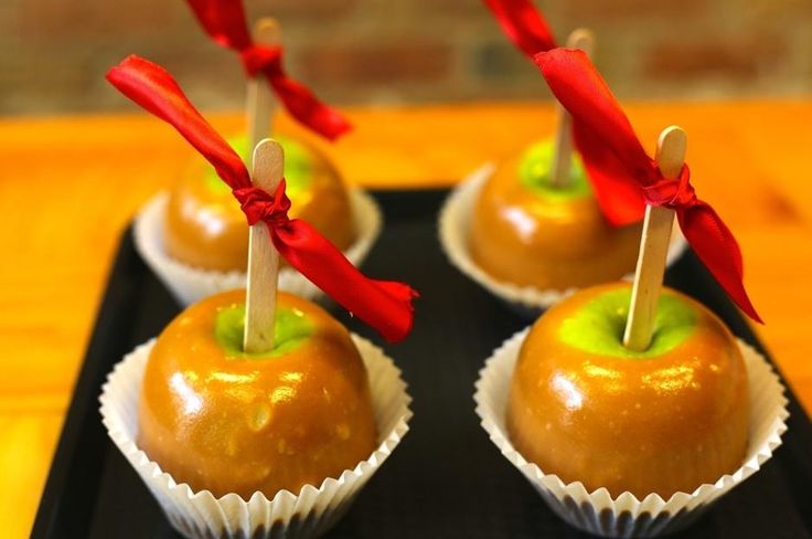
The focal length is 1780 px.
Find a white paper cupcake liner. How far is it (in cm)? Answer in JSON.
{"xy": [221, 282], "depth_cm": 69.3}
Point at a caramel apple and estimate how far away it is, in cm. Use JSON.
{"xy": [630, 397], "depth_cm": 57.9}
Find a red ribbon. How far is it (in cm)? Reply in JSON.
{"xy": [270, 208], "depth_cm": 56.8}
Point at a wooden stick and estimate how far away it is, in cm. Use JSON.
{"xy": [654, 247], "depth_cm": 58.3}
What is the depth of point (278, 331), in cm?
60.1
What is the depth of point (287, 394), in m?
0.58
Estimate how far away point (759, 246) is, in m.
0.78
